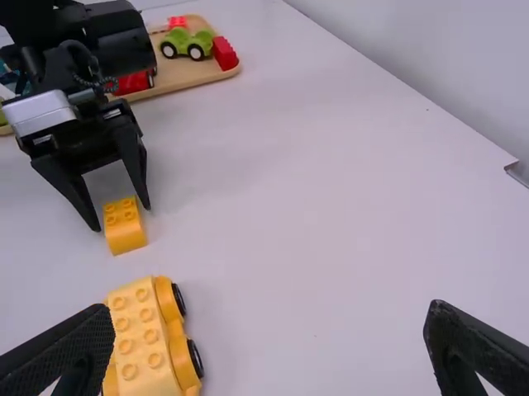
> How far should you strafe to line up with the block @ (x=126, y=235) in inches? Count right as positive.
-5.0
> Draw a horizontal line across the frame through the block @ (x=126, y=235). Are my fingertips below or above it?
below
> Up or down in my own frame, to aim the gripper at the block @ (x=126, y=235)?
down
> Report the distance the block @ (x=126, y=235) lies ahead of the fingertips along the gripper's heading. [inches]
7.0
